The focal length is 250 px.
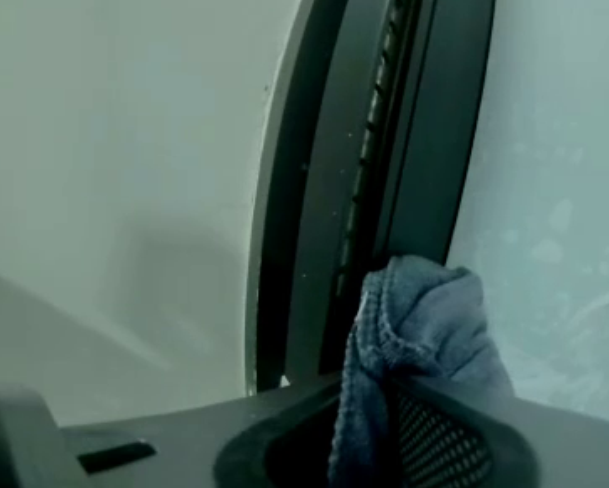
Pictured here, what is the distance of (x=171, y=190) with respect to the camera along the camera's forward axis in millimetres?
166

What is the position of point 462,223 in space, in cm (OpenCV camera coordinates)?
(9.3, -1.3, 13.1)

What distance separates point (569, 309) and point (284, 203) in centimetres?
16.2

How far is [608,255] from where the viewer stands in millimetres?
59

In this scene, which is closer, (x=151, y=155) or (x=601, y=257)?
(x=601, y=257)

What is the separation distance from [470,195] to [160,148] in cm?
19.7

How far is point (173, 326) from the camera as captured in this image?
0.187 m

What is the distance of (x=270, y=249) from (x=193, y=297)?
77 mm

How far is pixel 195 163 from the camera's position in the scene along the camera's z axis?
6.56 inches

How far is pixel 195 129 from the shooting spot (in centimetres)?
16.0

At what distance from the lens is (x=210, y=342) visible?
0.199 metres

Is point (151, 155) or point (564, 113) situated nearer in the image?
point (564, 113)

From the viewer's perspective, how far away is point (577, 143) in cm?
6.9

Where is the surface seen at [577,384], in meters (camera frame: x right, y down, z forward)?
(0.122, 0.069, 0.064)

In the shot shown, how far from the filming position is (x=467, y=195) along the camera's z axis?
128mm

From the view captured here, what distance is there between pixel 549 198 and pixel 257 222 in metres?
0.166

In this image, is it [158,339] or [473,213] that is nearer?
[473,213]
